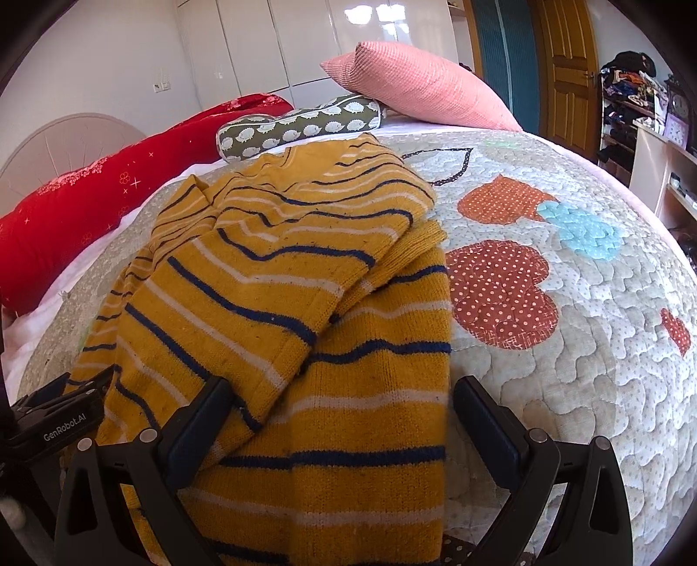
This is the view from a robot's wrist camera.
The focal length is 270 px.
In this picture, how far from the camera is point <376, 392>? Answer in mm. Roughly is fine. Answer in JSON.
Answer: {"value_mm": 88}
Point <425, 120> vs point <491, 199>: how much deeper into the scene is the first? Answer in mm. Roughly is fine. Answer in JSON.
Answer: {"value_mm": 327}
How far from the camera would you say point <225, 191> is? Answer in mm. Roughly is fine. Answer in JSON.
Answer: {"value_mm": 266}
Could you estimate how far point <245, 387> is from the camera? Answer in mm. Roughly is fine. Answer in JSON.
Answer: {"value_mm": 98}
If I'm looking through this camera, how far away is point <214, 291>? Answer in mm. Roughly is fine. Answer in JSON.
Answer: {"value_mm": 133}
